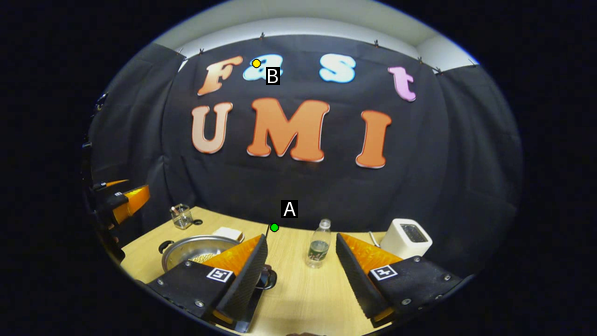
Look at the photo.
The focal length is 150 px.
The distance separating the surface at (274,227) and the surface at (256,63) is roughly 941 mm.
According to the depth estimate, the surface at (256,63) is 552 mm from the camera.
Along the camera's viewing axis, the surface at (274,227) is 656 mm out.
